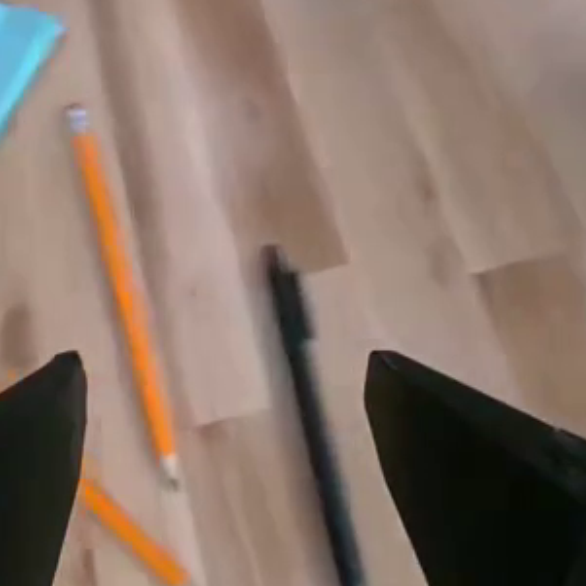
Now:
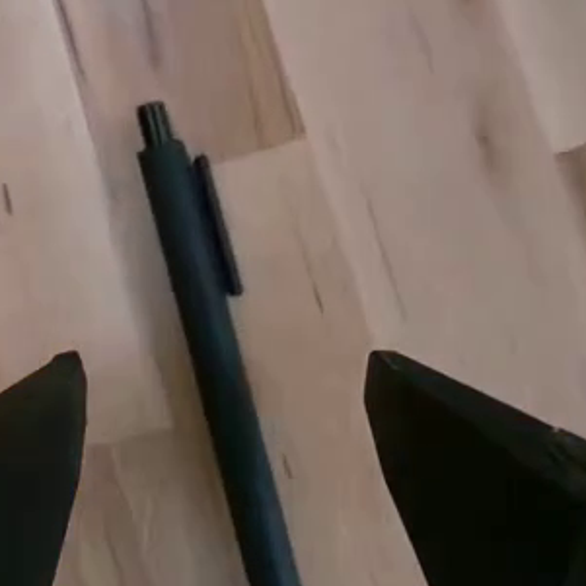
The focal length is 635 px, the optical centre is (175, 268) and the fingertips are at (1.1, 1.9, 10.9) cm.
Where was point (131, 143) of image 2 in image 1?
[258, 263]
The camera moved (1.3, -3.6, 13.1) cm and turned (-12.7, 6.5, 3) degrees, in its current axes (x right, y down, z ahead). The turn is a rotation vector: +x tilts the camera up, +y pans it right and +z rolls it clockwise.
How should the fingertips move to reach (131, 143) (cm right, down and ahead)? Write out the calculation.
In image 1: (258, 263)
Lens distortion: small
Corrected for the turn = (258, 263) rotated by (12.7, -6.5, -3) degrees = (182, 118)
Shift in x = 182 - 131 = 51 px
Pixels from centre = 182 - 175 = 7 px
Depth = (focal length * move right - pixels from centre * move ahead) / shift = (635 * 1.3 - 7 * 13.1) / 51 = (825.5 - 91.7) / 51 = 733.8 / 51 = 14.4 cm
Right of the camera = (x - centre x) * depth / focal length = (131 - 175) * 14.4 / 635 = -1.0 cm
Down from the camera = (y - centre y) * depth / focal length = (143 - 268) * 14.4 / 635 = -2.8 cm
Offset = (right, down, depth) - fingertips = (-1.0, -2.8, 14.4) - (1.1, 1.9, 10.9) = (-2.1, -4.7, 3.5) cm
Is that point where the fingertips would close? no
